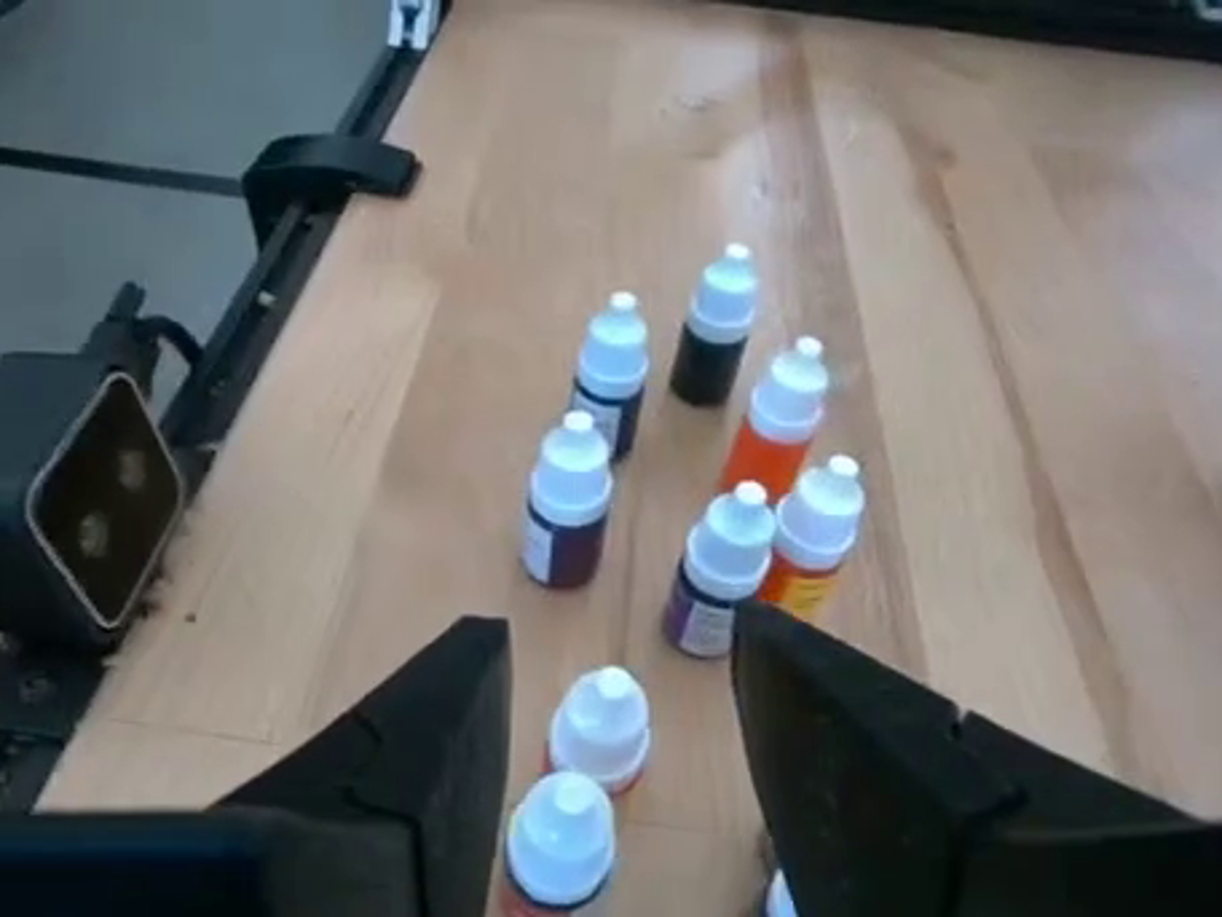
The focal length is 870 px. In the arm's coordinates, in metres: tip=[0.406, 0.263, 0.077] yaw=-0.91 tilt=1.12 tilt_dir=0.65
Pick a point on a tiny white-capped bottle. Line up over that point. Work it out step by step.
Tiny white-capped bottle: at (564, 816)
Going straight down, the gripper lands at: (602, 773)
Gap right in the picture ≈ -0.006 m
Gap up in the picture ≈ -0.008 m
Picture right, in the arm's axes = (cos(yaw), sin(yaw)) = (cos(-0.91), sin(-0.91)) = (0.614, -0.790)
Picture up, in the arm's axes = (-sin(yaw), cos(yaw)) = (0.790, 0.614)
Move = gap right · picture right + gap up · picture up = -0.006 · (0.614, -0.790) + (-0.008) · (0.790, 0.614) = (-0.010, 0.000) m
New position = tip + move = (0.406, 0.263) + (-0.010, 0.000) = (0.396, 0.263) m
Distance to move = √((-0.010)² + 0.000²) = 0.010 m
Lined up already (within 0.02 m)? 0.010 < 0.02, so yes
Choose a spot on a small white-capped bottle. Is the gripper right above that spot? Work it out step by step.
Small white-capped bottle: at (598, 727)
Going straight down, the gripper lands at: (602, 773)
Gap right in the picture ≈ 0.000 m
Gap up in the picture ≈ 0.008 m
Picture right, in the arm's axes = (cos(yaw), sin(yaw)) = (cos(-0.91), sin(-0.91)) = (0.614, -0.790)
Picture up, in the arm's axes = (-sin(yaw), cos(yaw)) = (0.790, 0.614)
Move = gap right · picture right + gap up · picture up = 0.000 · (0.614, -0.790) + 0.008 · (0.790, 0.614) = (0.006, 0.005) m
New position = tip + move = (0.406, 0.263) + (0.006, 0.005) = (0.412, 0.268) m
Distance to move = √(0.006² + 0.005²) = 0.008 m
Lined up (within 0.02 m)? 0.008 < 0.02, so yes
